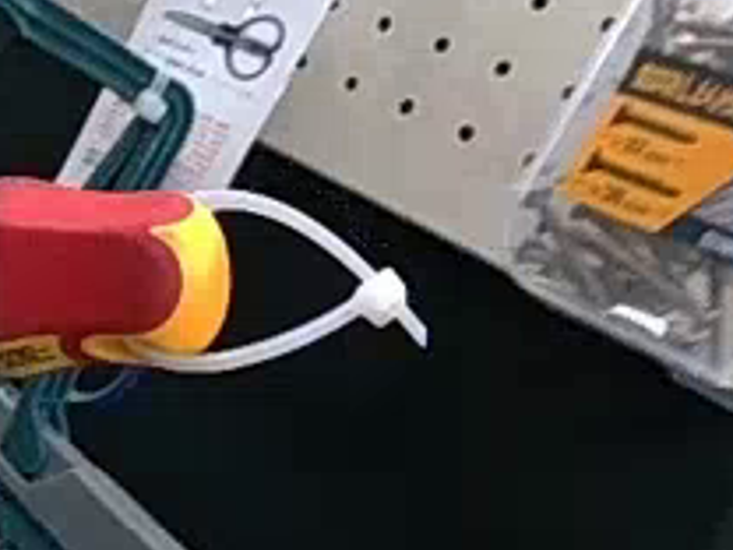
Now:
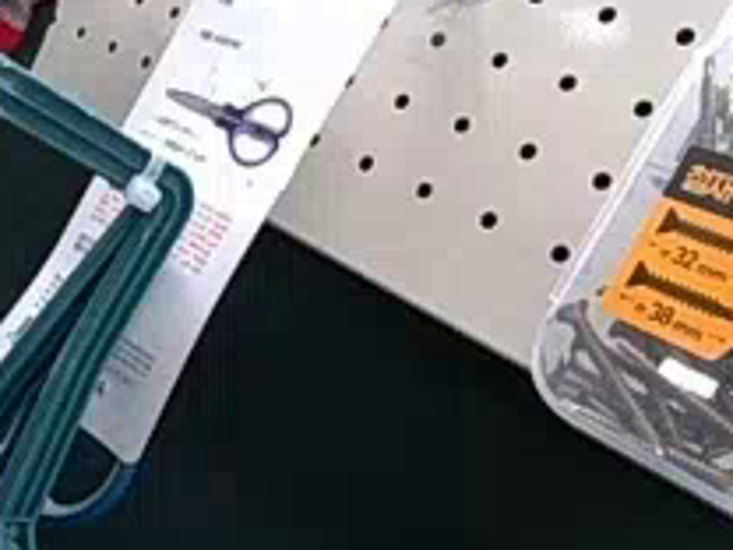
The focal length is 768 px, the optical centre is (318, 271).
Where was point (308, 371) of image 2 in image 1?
[300, 281]
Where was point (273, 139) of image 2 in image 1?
[266, 54]
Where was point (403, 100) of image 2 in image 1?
[385, 23]
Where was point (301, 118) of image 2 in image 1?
[292, 33]
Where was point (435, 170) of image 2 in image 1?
[416, 87]
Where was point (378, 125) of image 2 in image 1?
[363, 46]
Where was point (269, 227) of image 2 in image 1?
[263, 147]
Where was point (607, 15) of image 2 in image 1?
out of view
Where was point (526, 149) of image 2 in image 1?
[501, 66]
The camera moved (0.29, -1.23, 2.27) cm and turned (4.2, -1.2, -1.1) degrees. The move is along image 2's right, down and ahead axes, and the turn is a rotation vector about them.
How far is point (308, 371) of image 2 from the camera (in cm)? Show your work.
Match in image 1: (300, 281)
Lens distortion: small
With the camera's turn undone = (300, 281) rotated by (-4.2, 1.2, 1.1) degrees = (315, 337)
Shift in y = 337 - 371 = -34 px
Pixels from centre = 337 - 271 = 66 px
Depth = (focal length × move down - pixels from centre × move ahead) / shift = (768 × (-1.23) - 66 × 2.27) / (-34) = (-944.64 - 149.82) / (-34) = -1094.46 / (-34) = 32.2 cm
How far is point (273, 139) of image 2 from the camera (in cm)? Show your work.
Match in image 1: (266, 54)
Lens distortion: small
With the camera's turn undone = (266, 54) rotated by (-4.2, 1.2, 1.1) degrees = (286, 113)
Shift in y = 113 - 139 = -26 px
Pixels from centre = 113 - 271 = -158 px
Depth = (focal length × move down - pixels from centre × move ahead) / shift = (768 × (-1.23) - (-158) × 2.27) / (-26) = (-944.64 - (-358.66)) / (-26) = -585.98 / (-26) = 22.5 cm
